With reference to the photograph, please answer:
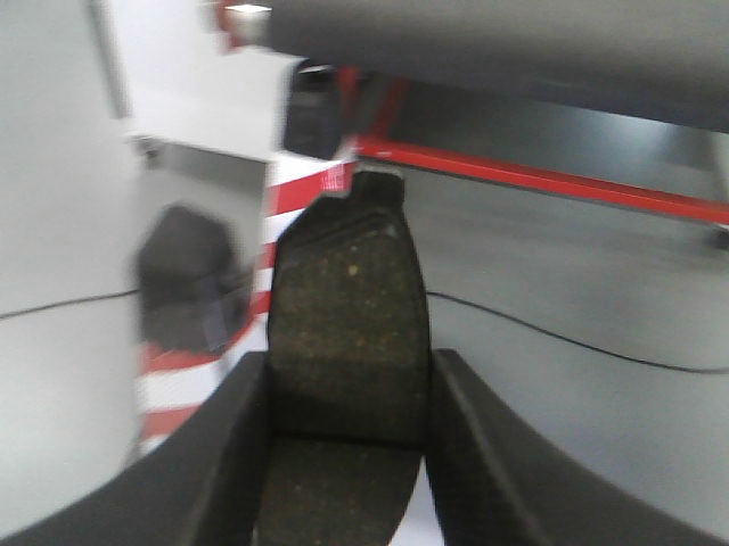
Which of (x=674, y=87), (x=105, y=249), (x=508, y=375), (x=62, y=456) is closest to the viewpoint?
(x=674, y=87)

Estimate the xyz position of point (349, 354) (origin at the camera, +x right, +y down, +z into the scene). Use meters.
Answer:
(0.000, 0.025, 0.132)

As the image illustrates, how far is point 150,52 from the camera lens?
1.358m

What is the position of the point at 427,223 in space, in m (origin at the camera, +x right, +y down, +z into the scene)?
(0.212, -0.067, 1.552)

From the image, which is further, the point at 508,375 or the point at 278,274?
the point at 508,375

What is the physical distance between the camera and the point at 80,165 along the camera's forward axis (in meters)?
1.623

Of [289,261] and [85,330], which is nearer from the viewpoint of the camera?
[289,261]

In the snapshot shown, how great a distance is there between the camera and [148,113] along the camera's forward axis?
1.502 metres

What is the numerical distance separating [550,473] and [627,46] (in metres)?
0.665

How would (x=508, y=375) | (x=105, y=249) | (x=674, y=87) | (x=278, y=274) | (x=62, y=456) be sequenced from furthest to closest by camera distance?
(x=105, y=249) → (x=508, y=375) → (x=62, y=456) → (x=674, y=87) → (x=278, y=274)

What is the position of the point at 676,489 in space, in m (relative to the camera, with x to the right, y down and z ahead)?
(0.621, 0.464, 1.080)

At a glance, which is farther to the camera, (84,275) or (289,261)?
(84,275)

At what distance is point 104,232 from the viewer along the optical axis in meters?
1.452

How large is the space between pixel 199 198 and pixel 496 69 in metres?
1.045

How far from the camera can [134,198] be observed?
5.030ft

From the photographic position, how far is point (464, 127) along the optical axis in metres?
1.673

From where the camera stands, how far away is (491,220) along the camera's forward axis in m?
1.562

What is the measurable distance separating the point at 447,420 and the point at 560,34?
640 mm

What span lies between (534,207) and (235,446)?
5.272 feet

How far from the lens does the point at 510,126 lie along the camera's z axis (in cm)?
167.8

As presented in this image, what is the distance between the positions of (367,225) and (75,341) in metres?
1.286

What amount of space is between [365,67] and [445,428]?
67.8cm

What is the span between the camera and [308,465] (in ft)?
0.429
